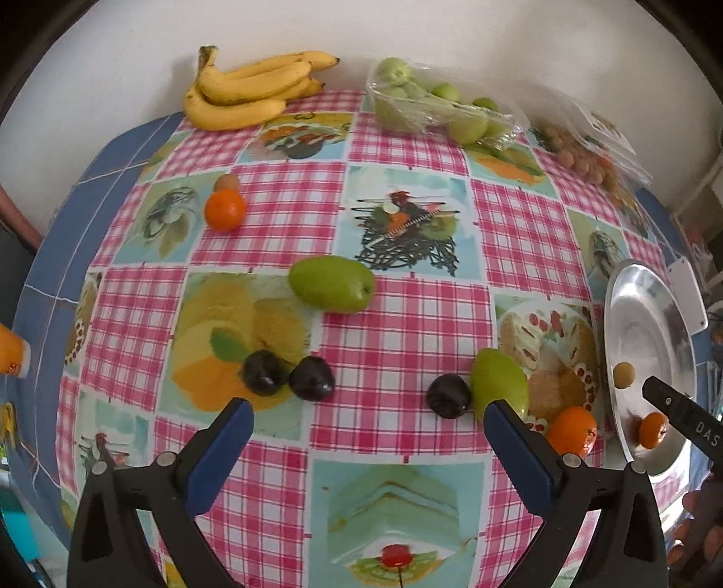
<question>How do the point at (x=533, y=479) and the point at (x=441, y=137) compare, which is closer to the camera?</question>
<answer>The point at (x=533, y=479)</answer>
<question>How do the point at (x=436, y=189) and the point at (x=498, y=532) compare, which is closer to the camera?</question>
<answer>The point at (x=498, y=532)</answer>
<question>How far is the point at (x=382, y=395) from me, looking through this camera (centimetres)?</question>
<answer>17.1 centimetres</answer>
<question>distance from camera to the point at (x=323, y=525) (centimetres)?</question>
<answer>13.8 centimetres</answer>
<question>If you measured straight from the point at (x=382, y=395) to the point at (x=533, y=479) with a ruler, what would you get (centimetres)?</question>
<answer>11.5 centimetres</answer>
<question>Give me the range from the camera to the point at (x=450, y=467). [centimetres]</question>
<answer>15.5 centimetres</answer>
